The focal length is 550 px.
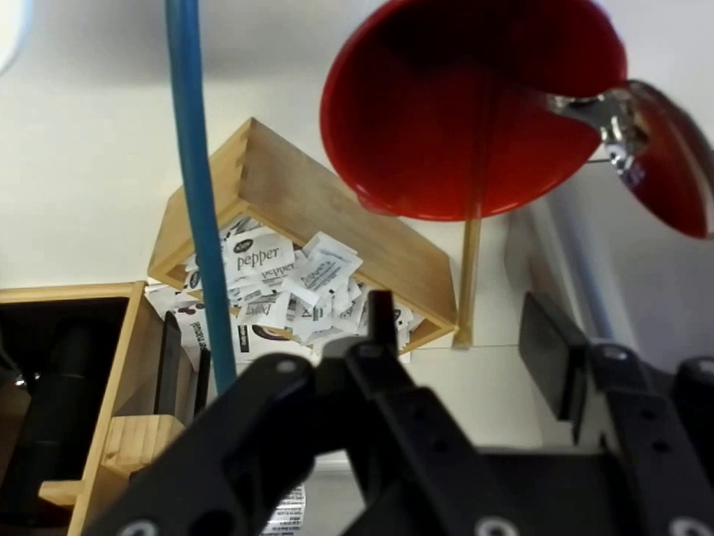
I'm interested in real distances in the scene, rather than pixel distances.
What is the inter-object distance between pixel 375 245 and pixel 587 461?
0.796 feet

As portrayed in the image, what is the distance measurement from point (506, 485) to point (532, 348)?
80 millimetres

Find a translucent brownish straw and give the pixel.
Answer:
[469,276]

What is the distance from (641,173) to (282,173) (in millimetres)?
189

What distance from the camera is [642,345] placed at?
25.5cm

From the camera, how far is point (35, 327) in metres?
0.437

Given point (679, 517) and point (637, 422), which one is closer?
point (679, 517)

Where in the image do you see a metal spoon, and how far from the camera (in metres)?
(669, 159), 0.136 metres

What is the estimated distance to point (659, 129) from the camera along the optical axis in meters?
0.137

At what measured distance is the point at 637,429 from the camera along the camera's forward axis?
92 mm

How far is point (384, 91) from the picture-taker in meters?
0.199

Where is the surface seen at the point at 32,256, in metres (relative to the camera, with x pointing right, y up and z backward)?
(-0.232, 0.008, -0.391)

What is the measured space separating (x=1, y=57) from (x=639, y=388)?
0.170m

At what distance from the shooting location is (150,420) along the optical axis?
35.3cm

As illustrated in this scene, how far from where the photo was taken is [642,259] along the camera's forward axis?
0.920 feet

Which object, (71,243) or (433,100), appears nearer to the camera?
(433,100)

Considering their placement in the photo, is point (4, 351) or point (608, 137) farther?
point (4, 351)

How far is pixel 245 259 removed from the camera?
297 millimetres

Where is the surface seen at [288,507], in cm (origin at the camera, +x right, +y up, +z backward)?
(-5.1, -17.8, -40.5)
